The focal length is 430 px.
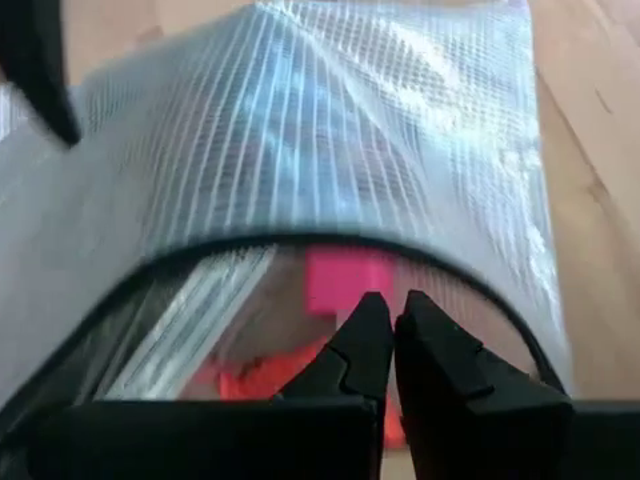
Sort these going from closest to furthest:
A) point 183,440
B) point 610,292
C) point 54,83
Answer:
point 183,440 < point 54,83 < point 610,292

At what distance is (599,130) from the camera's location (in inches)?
7.42

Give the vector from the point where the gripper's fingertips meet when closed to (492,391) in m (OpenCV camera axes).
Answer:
(0.005, 0.002, -0.049)

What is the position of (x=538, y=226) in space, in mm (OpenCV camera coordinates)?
(96, -6, 184)

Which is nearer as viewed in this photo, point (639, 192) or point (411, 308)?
point (411, 308)

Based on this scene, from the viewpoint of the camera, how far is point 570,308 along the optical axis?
0.558 ft

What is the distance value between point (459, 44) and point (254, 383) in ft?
0.645

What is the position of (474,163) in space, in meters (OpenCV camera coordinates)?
(0.073, -0.036, 0.199)

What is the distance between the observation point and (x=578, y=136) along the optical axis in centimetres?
19.0

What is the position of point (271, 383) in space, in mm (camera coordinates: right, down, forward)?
(-20, 61, 187)

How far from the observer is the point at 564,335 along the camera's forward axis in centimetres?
16.8

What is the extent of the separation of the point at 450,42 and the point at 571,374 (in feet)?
0.566

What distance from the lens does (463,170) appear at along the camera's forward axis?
0.651ft

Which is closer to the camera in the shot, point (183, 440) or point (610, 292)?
point (183, 440)

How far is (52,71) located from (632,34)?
242 mm

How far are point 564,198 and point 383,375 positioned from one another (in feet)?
0.525

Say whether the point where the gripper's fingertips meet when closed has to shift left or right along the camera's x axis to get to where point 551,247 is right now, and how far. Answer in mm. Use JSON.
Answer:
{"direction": "right", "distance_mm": 81}

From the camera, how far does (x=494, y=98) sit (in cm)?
20.8

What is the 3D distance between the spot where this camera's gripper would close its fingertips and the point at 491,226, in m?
0.101

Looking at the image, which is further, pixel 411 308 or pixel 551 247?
pixel 551 247

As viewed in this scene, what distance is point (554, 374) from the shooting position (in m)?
0.163

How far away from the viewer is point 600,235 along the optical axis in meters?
0.175

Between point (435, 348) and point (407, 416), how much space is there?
23mm

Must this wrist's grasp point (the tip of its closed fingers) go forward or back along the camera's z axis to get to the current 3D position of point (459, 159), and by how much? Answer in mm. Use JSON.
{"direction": "forward", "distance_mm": 93}

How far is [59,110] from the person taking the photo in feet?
0.257

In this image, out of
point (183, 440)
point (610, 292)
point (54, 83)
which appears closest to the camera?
point (183, 440)
